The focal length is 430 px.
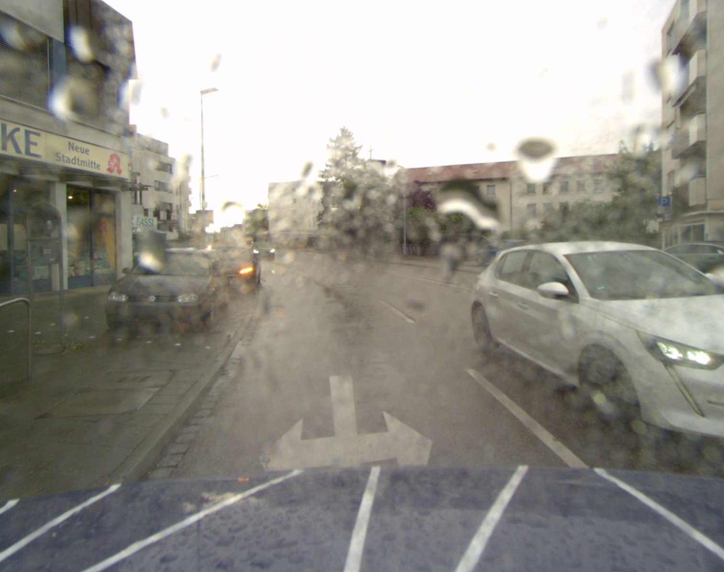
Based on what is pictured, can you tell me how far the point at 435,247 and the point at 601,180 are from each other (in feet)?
84.3

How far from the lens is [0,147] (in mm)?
10363

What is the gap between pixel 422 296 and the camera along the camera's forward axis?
12251mm

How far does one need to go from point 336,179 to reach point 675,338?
58.3 metres

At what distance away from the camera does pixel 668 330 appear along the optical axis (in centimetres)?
328

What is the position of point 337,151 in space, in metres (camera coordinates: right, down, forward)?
(-3.21, -18.61, 58.54)

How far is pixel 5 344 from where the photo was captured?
715 cm

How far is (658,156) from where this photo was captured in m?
31.3

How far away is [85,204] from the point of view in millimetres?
14624

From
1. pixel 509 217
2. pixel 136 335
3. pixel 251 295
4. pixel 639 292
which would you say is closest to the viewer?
pixel 639 292

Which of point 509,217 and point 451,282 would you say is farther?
point 509,217

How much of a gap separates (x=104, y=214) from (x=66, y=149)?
112 inches

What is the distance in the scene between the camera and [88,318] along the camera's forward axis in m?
9.52

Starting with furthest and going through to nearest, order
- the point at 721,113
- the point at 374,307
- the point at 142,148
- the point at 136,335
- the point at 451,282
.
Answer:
the point at 142,148 → the point at 721,113 → the point at 451,282 → the point at 374,307 → the point at 136,335

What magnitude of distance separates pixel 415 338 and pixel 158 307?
14.0 feet

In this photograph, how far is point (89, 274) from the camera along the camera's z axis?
45.0 feet

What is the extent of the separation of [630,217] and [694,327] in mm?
34409

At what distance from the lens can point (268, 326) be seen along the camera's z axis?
9.02 meters

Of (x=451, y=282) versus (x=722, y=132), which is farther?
(x=722, y=132)

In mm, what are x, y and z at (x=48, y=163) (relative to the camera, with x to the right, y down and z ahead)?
(-8298, -3279, 11623)

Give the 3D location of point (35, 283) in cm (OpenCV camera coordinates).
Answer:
(-867, -9, 1195)

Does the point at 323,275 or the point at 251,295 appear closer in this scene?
the point at 251,295

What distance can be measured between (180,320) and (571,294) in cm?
599
